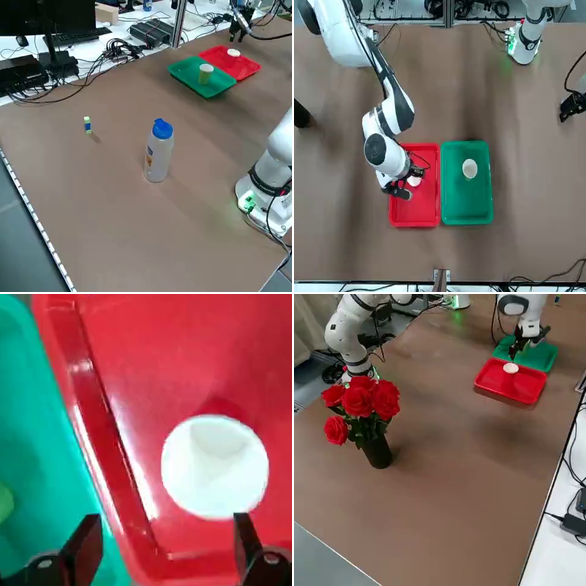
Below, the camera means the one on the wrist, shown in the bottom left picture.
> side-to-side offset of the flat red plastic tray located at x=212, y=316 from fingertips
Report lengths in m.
Right: 0.030 meters.
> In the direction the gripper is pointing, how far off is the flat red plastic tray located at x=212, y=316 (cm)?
14.8 centimeters.
